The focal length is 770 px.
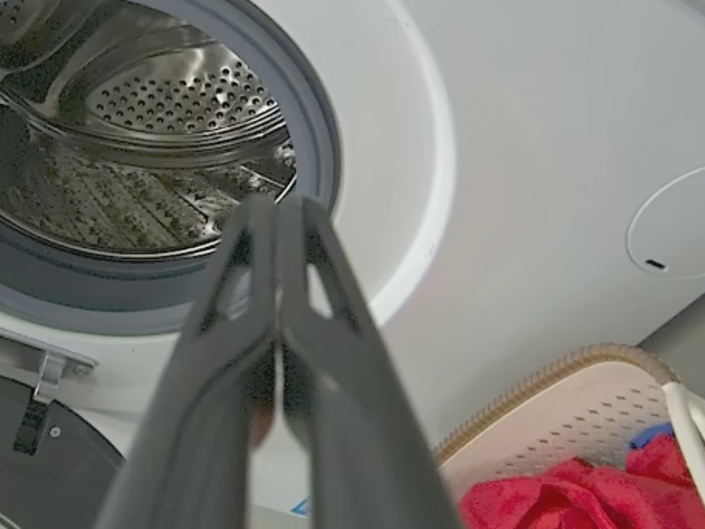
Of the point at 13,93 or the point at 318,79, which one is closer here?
the point at 318,79

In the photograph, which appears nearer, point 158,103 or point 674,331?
point 674,331

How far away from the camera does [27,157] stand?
812 millimetres

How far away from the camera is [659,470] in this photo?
559 mm

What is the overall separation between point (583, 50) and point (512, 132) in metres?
0.067

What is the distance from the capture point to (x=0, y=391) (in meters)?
0.609

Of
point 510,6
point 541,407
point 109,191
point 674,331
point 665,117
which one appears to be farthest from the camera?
point 109,191

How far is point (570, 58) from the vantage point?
1.520ft

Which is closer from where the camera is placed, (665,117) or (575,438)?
(665,117)

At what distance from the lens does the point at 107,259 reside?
0.667 metres

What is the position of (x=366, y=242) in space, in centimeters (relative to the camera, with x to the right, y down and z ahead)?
(0.9, -1.7, 57.9)

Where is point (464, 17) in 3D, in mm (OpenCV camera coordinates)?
(63, -142, 436)

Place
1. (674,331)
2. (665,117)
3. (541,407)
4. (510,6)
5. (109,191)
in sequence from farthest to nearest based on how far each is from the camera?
(109,191), (674,331), (541,407), (665,117), (510,6)

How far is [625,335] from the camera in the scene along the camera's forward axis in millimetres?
658

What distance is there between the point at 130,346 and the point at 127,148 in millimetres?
348

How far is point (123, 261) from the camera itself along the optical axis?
0.675 metres

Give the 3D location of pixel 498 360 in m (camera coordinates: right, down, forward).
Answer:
(0.118, 0.078, 0.664)

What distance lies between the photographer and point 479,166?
20.26 inches

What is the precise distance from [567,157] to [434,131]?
0.291 ft

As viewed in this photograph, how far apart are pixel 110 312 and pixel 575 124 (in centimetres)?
38.8

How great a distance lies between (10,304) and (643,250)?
0.493 meters

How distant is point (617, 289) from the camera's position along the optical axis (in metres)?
0.615

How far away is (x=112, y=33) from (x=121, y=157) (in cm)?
15.3
